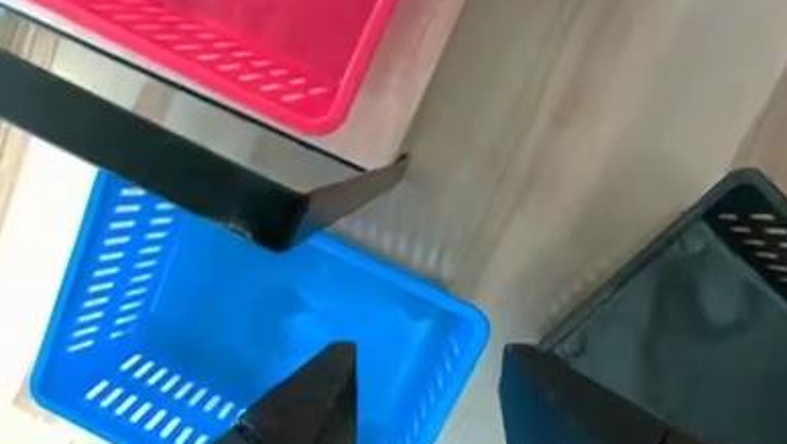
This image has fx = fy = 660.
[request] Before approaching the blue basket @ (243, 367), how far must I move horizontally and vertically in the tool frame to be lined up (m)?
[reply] The in-plane displacement from the gripper axis to the blue basket @ (243, 367) amounts to 0.076 m left and 0.098 m down.
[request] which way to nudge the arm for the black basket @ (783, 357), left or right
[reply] Right, judging by the image.
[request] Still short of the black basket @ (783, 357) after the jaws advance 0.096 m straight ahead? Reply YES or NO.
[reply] YES
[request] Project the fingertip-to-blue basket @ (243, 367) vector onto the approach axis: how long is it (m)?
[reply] Close to 0.178 m.
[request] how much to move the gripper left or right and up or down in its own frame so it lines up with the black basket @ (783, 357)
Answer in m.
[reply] It's 0.156 m right and 0.075 m down in the gripper's frame.
